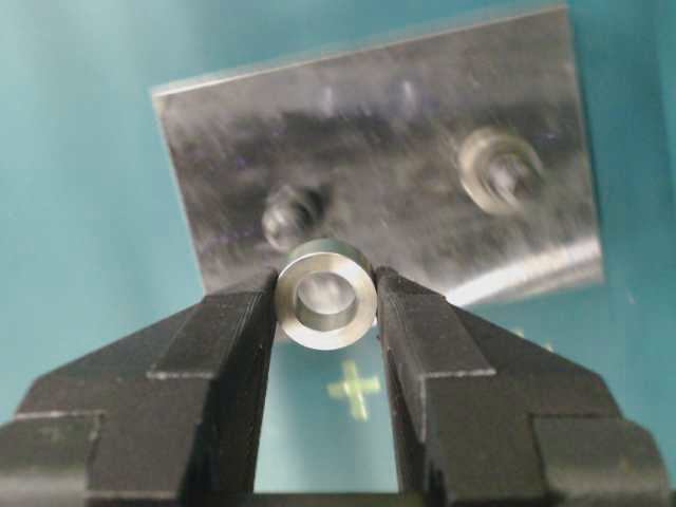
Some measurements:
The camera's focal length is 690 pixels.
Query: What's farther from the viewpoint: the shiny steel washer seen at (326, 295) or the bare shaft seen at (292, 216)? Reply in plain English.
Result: Between the bare shaft seen at (292, 216) and the shiny steel washer seen at (326, 295), the one that lies farther from the camera is the shiny steel washer.
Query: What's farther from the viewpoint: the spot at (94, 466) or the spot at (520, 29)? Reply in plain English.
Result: Between the spot at (520, 29) and the spot at (94, 466), the one that lies farther from the camera is the spot at (520, 29).
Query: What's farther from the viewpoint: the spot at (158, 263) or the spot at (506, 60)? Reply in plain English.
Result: Between the spot at (506, 60) and the spot at (158, 263), the one that lies farther from the camera is the spot at (158, 263).
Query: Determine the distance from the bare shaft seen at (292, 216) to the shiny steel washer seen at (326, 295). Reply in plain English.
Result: The estimated distance from the shiny steel washer seen at (326, 295) to the bare shaft seen at (292, 216) is 5.9 cm.
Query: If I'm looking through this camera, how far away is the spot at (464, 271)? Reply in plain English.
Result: Seen from the camera, the spot at (464, 271) lies at a depth of 25.4 cm.
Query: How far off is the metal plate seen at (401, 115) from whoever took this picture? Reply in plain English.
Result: The picture puts the metal plate seen at (401, 115) at a depth of 24.2 cm.
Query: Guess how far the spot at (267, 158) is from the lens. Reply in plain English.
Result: The range from the camera to the spot at (267, 158) is 24.7 cm.
